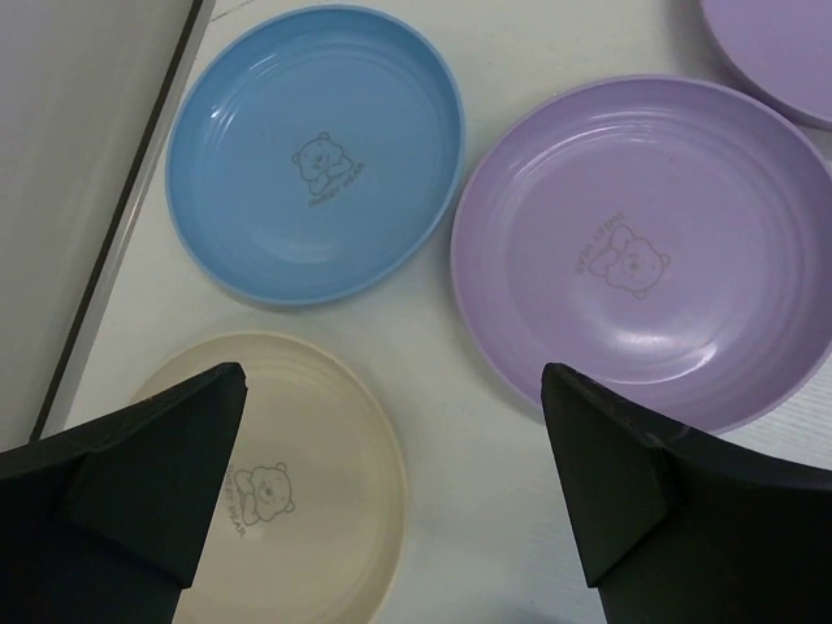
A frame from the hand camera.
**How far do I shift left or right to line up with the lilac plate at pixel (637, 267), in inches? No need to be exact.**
5 in to the right

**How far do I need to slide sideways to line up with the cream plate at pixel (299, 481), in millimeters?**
67 mm to the left

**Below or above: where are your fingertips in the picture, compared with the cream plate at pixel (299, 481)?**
Above

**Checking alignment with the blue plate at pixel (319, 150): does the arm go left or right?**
Left

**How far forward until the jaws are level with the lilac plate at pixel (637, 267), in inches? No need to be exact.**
5 in

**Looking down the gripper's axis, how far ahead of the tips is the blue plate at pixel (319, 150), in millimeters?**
218 mm

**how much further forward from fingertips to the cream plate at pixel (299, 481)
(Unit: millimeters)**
36 mm

